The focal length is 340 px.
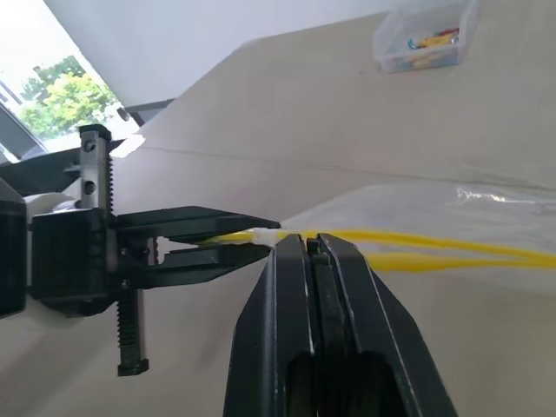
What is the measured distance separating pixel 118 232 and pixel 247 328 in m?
0.11

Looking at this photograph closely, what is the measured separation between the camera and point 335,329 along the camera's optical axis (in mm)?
62

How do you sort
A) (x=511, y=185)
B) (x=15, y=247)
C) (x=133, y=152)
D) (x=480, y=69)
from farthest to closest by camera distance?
(x=133, y=152), (x=480, y=69), (x=511, y=185), (x=15, y=247)

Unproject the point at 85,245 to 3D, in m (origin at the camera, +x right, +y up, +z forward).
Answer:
(-0.078, -0.015, 0.141)

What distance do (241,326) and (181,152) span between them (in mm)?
492

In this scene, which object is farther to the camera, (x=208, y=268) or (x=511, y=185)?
(x=511, y=185)

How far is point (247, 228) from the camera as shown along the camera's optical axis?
154 millimetres

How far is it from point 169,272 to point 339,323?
0.11 meters

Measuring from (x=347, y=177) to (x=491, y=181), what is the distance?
0.11m

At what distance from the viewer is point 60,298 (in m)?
0.14

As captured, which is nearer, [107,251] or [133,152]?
[107,251]

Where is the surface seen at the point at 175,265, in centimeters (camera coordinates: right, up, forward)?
(-4.5, -2.5, 15.6)

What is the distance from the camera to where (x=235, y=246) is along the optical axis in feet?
0.51

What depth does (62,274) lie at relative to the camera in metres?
0.14

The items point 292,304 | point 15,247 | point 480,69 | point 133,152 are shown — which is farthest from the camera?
point 133,152

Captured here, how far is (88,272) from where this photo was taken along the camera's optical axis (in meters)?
0.14

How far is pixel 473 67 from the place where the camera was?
35.5cm

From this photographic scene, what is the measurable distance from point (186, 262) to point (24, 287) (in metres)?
0.06

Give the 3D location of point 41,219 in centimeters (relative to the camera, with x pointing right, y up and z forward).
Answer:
(-9.8, -0.4, 14.3)

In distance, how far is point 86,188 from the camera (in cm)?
15.4

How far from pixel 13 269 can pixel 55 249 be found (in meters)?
0.01

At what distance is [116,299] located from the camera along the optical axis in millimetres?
163

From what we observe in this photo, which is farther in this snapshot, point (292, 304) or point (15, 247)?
point (15, 247)
